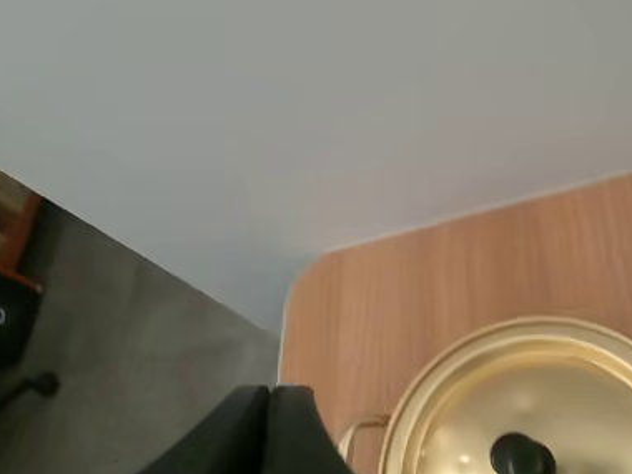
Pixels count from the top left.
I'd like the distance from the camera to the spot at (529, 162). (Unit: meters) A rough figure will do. About 0.45 meters.
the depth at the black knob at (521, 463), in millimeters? Roughly 295 millimeters.
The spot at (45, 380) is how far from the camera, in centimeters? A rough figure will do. About 190 centimeters.
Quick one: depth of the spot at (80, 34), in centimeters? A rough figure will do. Estimated at 37 centimeters.
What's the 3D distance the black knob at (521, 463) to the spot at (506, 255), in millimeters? Roughly 203 millimeters in a straight line.
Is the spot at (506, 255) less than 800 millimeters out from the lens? Yep
